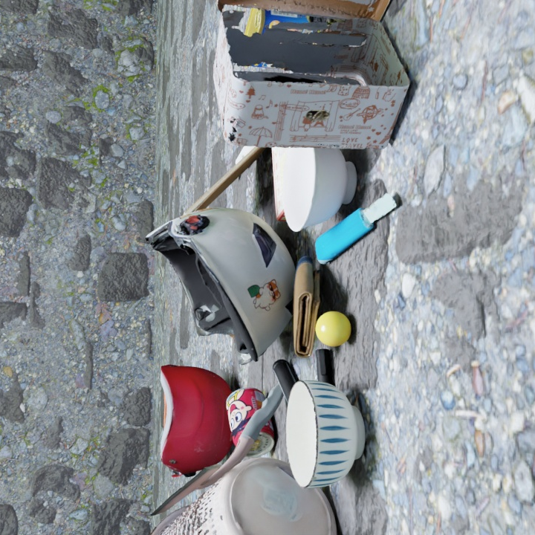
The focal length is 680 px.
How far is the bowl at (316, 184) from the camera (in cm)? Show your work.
Endpoints: (299, 147), (299, 231)
Physical span ≈ 9.7 cm
Apparent span = 231 − 147 = 84 px
Depth = focal length × physical span ÷ apparent span = 680 × 9.7 ÷ 84 = 78.5 cm
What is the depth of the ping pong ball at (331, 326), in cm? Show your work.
Endpoints: (314, 328), (351, 328)
Physical span ≈ 4.2 cm
Apparent span = 351 − 314 = 37 px
Depth = focal length × physical span ÷ apparent span = 680 × 4.2 ÷ 37 = 77.2 cm
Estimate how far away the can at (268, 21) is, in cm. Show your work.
Endpoints: (246, 21), (310, 21)
Physical span ≈ 8.9 cm
Apparent span = 310 − 246 = 64 px
Depth = focal length × physical span ÷ apparent span = 680 × 8.9 ÷ 64 = 94.6 cm
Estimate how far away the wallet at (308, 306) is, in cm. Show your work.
Endpoints: (308, 257), (304, 357)
Physical span ≈ 12.4 cm
Apparent span = √((308 − 304)² + (357 − 257)²) = 100 px
Depth = focal length × physical span ÷ apparent span = 680 × 12.4 ÷ 100 = 84.3 cm
